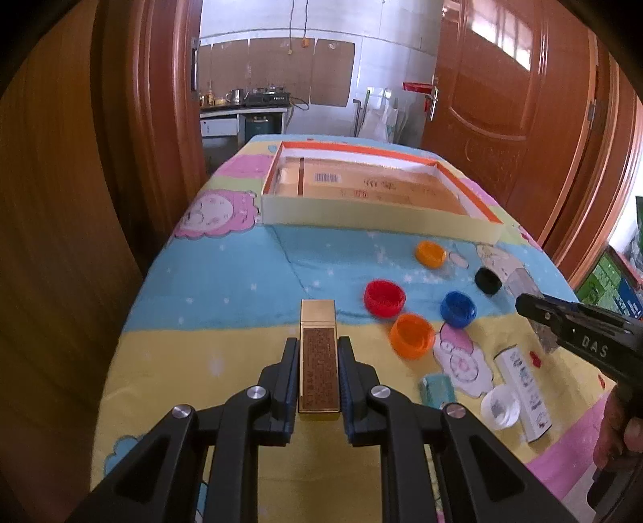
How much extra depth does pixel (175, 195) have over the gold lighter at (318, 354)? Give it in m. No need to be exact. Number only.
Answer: 0.15
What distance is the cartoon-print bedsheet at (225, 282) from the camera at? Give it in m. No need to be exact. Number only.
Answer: 0.18
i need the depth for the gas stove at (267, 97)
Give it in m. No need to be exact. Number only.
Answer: 1.30
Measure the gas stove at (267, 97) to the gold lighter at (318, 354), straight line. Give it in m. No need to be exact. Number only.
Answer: 1.77
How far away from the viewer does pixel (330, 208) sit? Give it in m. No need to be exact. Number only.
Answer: 0.23
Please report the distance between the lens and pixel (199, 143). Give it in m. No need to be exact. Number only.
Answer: 0.29
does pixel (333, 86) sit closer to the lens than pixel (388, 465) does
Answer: No.
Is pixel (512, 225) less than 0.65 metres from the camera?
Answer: Yes.
